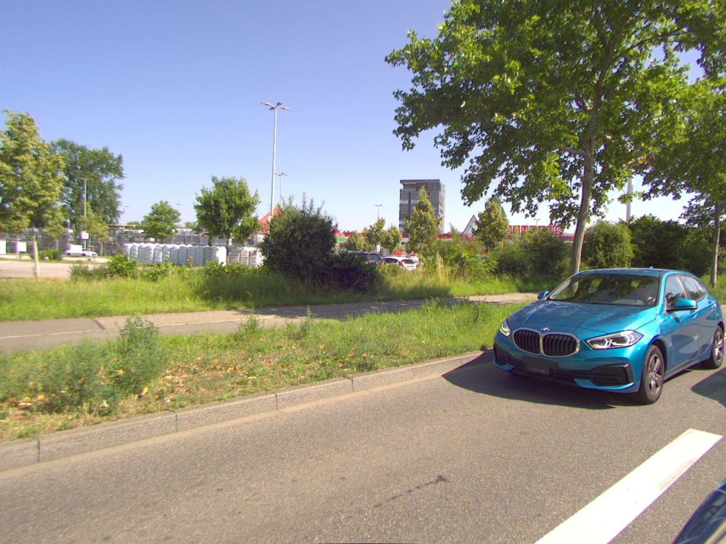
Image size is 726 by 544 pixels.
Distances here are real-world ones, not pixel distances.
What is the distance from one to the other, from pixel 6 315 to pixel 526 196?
1560 cm

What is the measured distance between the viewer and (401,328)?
24.5 ft

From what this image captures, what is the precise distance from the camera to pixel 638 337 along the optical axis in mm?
4775

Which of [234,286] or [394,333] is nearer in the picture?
[394,333]

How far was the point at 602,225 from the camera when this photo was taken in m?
29.2

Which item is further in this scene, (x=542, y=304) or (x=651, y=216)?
(x=651, y=216)

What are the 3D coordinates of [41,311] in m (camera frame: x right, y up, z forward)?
(-7.22, -0.86, 10.19)

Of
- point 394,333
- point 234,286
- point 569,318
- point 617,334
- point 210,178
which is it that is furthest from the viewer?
point 210,178

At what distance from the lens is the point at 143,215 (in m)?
57.3

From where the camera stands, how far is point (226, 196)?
34.8 m

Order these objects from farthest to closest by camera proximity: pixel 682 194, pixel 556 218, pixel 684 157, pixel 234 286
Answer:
pixel 682 194 → pixel 684 157 → pixel 556 218 → pixel 234 286

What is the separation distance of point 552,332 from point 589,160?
38.1 ft

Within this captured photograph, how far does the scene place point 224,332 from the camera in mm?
8396

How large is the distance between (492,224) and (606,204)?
66.5 ft

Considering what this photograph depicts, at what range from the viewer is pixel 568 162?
15279 mm

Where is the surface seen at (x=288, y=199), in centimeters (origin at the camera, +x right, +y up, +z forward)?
(-277, 259, 1673)

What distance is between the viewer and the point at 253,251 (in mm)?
16681

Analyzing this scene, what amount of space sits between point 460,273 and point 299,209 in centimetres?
899

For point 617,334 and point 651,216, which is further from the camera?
point 651,216

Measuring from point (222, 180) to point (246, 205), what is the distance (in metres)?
3.05

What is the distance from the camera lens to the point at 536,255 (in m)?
26.7

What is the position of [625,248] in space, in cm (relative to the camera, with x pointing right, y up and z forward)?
(1697, 149, 2903)

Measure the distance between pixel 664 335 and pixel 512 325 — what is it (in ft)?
5.32
